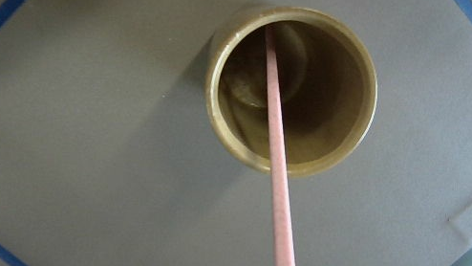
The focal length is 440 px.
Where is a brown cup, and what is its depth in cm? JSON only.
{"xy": [360, 89], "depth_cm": 23.0}
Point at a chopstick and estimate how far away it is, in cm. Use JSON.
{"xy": [277, 185], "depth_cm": 17.0}
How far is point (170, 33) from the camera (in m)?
0.33
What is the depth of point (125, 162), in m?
0.34
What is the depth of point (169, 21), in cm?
32.4
